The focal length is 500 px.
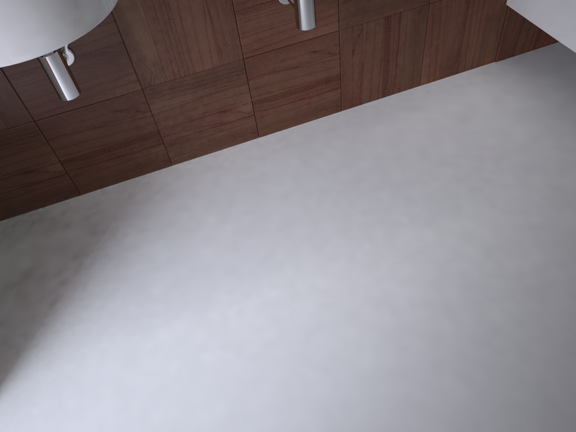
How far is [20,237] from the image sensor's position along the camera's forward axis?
5.17ft

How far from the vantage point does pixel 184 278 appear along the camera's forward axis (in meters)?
1.41

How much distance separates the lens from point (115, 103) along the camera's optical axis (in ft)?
4.83

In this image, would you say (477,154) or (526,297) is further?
(477,154)

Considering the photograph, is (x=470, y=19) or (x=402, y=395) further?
(x=470, y=19)

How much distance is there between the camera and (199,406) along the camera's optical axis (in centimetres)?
117

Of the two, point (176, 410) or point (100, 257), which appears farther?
point (100, 257)

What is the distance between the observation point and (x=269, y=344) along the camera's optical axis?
126cm

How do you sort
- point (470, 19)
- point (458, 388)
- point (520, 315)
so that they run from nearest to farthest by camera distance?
point (458, 388) < point (520, 315) < point (470, 19)

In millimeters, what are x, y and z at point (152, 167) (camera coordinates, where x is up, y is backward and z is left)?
(165, -1689, 458)

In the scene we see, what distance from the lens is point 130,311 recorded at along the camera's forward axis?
136 centimetres

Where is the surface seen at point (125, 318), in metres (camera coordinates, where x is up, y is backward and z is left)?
(-0.28, -1.35, 0.44)

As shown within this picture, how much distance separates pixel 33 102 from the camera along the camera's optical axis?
1.38 metres

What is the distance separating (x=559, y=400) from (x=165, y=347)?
0.93 metres

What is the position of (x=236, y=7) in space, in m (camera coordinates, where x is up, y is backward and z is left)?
(0.58, -1.39, 0.14)

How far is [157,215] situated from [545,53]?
1.56m

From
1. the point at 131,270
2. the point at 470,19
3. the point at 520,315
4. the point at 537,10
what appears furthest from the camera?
the point at 470,19

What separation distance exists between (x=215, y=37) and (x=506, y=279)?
104cm

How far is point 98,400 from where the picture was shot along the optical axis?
1.21 meters

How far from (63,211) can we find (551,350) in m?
1.47

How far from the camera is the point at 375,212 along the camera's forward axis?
58.7 inches

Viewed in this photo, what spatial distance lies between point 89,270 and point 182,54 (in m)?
0.69

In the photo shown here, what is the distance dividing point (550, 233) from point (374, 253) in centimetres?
49
